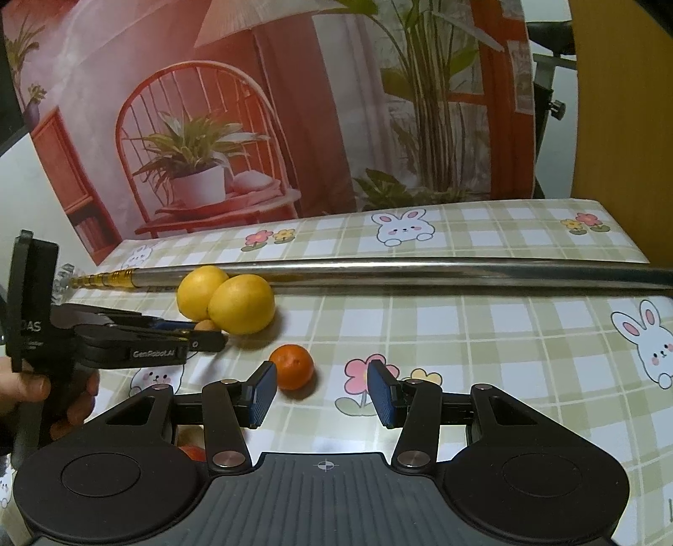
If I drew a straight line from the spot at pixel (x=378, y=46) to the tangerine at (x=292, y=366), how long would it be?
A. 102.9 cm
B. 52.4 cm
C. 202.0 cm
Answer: B
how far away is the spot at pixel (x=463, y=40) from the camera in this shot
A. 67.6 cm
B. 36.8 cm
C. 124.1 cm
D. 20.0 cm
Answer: B
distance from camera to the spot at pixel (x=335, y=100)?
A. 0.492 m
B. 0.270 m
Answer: A
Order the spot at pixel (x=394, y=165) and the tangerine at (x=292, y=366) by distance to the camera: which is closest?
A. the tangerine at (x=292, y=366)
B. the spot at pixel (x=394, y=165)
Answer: A
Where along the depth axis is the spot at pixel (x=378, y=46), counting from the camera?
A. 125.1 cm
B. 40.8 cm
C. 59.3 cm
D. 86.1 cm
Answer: B
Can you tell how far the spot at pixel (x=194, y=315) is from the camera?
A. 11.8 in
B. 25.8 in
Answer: A
